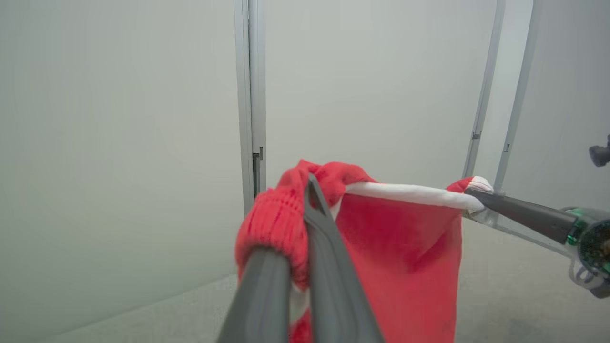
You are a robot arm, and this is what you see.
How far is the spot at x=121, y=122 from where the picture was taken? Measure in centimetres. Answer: 43.6
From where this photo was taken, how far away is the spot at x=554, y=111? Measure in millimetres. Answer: 910
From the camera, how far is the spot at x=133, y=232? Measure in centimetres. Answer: 49.6
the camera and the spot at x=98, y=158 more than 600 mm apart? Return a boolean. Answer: false
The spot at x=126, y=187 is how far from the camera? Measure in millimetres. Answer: 468
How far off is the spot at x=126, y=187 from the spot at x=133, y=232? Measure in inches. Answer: 4.1
